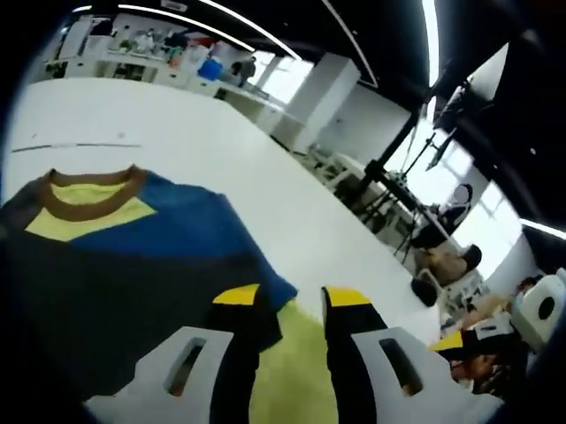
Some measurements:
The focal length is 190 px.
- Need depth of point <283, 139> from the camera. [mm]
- roughly 3762 mm
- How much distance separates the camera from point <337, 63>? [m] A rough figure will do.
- roughly 3.19 m
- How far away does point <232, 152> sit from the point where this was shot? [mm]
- roughly 361 mm
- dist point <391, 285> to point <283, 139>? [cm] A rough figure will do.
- roughly 383 cm
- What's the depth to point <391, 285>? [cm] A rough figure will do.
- roughly 29 cm
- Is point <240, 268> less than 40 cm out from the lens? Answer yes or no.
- yes
